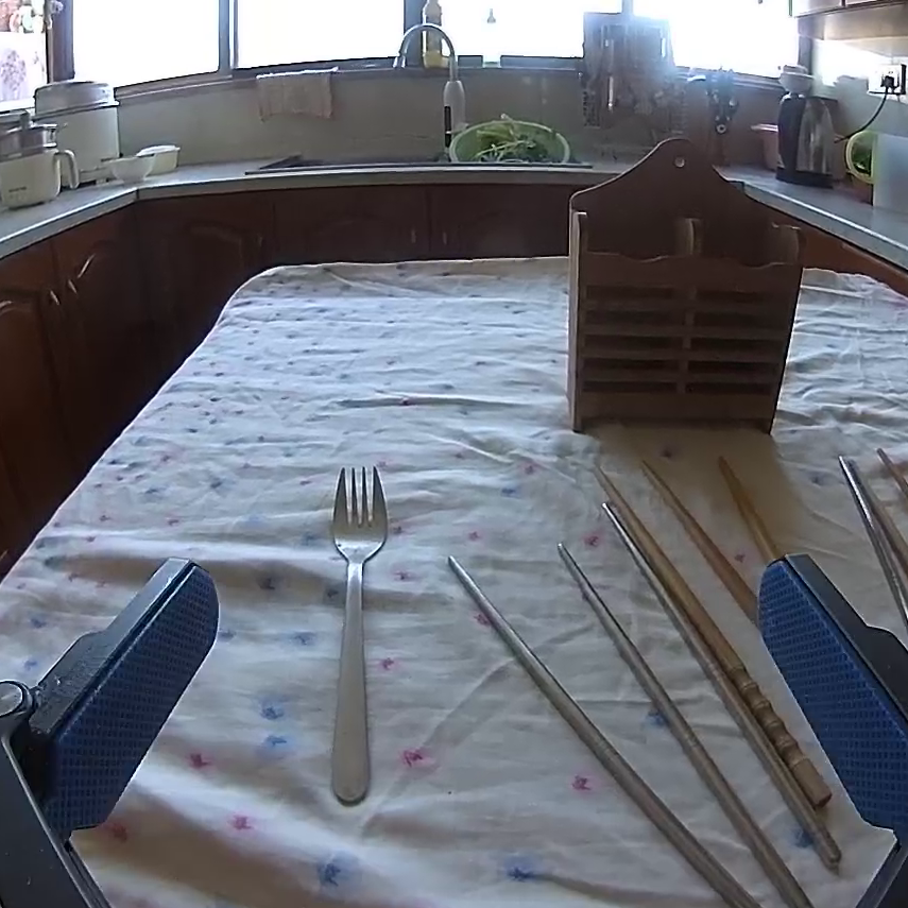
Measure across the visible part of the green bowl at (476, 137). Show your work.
True size ~ 28.9 cm
Opposite edges: (452, 139), (565, 139)
Size in the image = 565 - 452 = 113 px
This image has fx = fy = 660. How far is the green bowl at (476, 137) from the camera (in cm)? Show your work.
Distance = focal length * true size / size in the image = 660 * 28.9 / 113 = 168.8 cm
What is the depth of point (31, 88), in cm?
168.8
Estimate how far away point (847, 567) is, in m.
0.283
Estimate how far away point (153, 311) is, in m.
1.466
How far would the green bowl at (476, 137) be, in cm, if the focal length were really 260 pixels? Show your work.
Distance = focal length * true size / size in the image = 260 * 28.9 / 113 = 66.5 cm
